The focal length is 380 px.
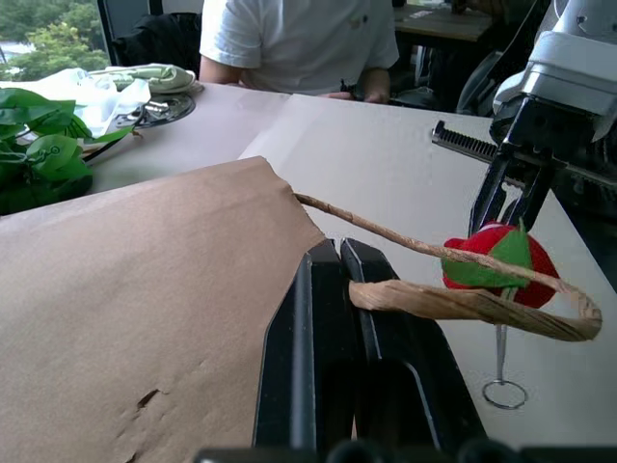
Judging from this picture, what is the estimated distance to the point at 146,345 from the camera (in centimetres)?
11.7

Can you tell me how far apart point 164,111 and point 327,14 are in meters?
0.475

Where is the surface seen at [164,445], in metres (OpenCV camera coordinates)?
(-0.036, 0.052, 0.094)

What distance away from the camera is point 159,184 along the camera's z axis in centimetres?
18.4

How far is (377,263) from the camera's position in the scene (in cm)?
7.5

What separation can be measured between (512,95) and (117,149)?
466 mm

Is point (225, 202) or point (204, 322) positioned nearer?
point (204, 322)

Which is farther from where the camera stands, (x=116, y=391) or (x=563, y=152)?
(x=563, y=152)

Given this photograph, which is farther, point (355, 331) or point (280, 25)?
point (280, 25)

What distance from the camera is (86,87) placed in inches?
21.33

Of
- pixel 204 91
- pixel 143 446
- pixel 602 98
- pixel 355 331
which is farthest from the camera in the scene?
pixel 204 91

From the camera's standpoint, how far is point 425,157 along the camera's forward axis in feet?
1.600

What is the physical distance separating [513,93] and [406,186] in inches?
8.89

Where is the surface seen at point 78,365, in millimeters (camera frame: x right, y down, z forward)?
(-69, 39, 113)

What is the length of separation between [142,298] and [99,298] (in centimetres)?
1.5

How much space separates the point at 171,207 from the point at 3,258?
0.065m

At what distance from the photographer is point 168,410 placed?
0.334 ft

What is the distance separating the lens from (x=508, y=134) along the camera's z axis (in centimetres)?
19.1

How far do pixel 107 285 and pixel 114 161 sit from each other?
388 millimetres

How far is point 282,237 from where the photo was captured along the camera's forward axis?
6.25 inches

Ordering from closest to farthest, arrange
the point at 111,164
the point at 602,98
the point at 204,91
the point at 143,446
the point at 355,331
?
the point at 355,331 < the point at 143,446 < the point at 602,98 < the point at 111,164 < the point at 204,91

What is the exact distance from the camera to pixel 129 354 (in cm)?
11.5

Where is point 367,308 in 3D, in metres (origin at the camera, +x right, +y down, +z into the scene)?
(0.010, 0.013, 0.065)
